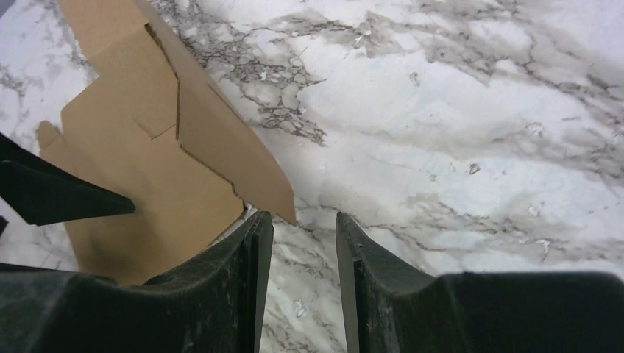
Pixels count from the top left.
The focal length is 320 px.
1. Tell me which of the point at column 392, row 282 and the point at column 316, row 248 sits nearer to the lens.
the point at column 392, row 282
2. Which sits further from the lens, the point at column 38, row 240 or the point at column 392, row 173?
the point at column 38, row 240
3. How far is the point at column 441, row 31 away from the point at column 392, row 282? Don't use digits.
two hundred thirty-two millimetres
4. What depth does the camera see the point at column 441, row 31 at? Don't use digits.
two hundred forty millimetres
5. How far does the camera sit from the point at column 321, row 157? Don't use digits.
two hundred thirty-nine millimetres
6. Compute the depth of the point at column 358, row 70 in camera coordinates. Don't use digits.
two hundred fifty-two millimetres
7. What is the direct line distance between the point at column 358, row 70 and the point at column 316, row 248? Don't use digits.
one hundred forty-one millimetres
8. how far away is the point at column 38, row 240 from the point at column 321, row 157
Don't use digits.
two hundred eighty-seven millimetres
